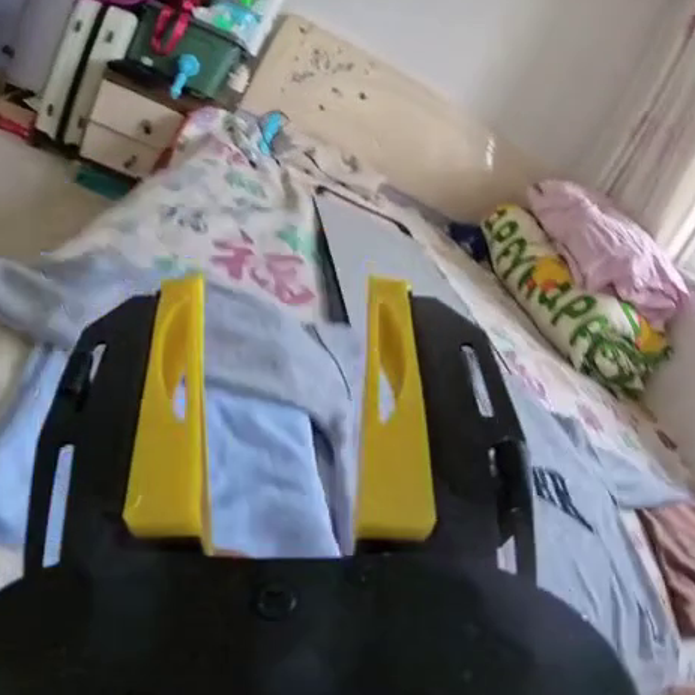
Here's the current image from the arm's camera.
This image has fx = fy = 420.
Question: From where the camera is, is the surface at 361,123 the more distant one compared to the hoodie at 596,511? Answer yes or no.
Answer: Yes.

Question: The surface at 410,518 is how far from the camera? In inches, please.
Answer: About 2.7 in.

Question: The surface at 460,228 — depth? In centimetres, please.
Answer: About 253.2 cm.

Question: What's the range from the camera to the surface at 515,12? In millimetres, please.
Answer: About 2037 mm.

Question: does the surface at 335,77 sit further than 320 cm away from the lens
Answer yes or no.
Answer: No.

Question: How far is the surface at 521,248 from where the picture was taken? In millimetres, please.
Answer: About 2139 mm.

